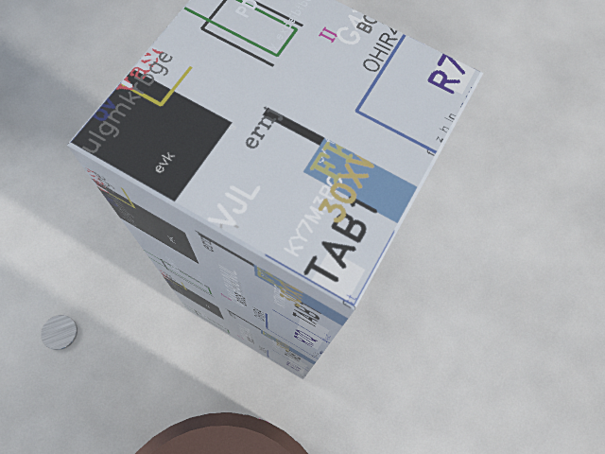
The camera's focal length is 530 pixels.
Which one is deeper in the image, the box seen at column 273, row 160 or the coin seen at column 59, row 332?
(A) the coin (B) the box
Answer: (A)
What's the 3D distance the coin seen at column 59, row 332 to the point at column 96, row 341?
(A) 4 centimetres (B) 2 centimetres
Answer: (B)
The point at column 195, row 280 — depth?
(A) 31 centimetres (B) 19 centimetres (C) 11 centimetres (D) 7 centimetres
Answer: (B)
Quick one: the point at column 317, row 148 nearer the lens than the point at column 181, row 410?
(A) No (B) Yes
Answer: (B)
